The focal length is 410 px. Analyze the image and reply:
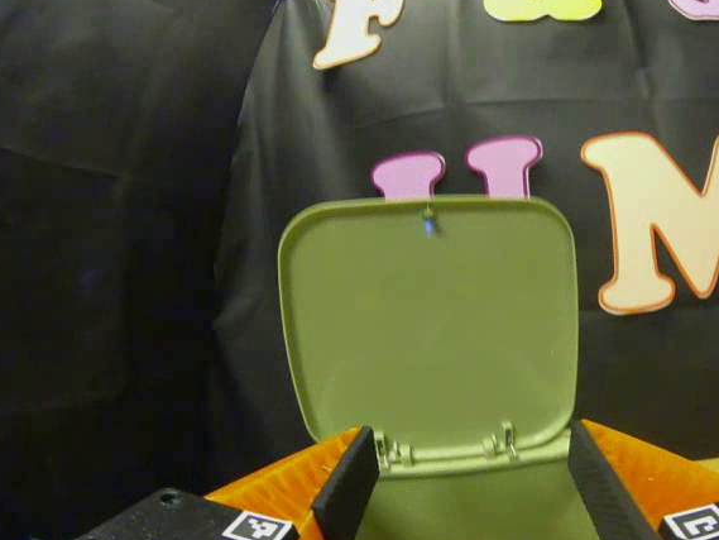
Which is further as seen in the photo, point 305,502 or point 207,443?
point 207,443

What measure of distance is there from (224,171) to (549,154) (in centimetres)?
64.2

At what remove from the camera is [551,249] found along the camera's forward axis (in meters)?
0.231

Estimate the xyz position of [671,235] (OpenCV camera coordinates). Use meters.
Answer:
(0.429, -0.050, 0.437)

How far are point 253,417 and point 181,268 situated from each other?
1.282 feet

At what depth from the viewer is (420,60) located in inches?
25.61

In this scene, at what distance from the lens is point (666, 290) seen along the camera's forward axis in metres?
0.446

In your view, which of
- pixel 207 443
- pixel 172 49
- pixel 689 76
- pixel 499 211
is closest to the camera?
pixel 499 211

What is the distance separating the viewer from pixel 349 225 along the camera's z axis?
9.51 inches

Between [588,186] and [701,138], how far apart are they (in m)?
0.210

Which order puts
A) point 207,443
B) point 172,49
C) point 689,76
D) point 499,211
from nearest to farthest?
1. point 499,211
2. point 689,76
3. point 172,49
4. point 207,443

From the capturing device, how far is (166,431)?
67.1 centimetres

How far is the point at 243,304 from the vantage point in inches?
32.58

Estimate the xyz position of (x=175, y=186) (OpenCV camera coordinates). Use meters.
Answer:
(-0.360, -0.165, 0.699)

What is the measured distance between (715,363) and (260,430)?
892mm

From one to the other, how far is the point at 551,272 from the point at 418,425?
147 millimetres

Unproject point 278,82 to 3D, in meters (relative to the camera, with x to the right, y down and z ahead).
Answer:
(-0.210, -0.463, 0.816)

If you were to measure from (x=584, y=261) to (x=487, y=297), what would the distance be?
1.191 feet

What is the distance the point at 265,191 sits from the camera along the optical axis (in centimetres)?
82.3

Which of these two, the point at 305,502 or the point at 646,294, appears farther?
the point at 646,294

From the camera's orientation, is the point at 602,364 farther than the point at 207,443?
No

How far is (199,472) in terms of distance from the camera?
72.0 cm

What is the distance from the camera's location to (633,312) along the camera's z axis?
477mm
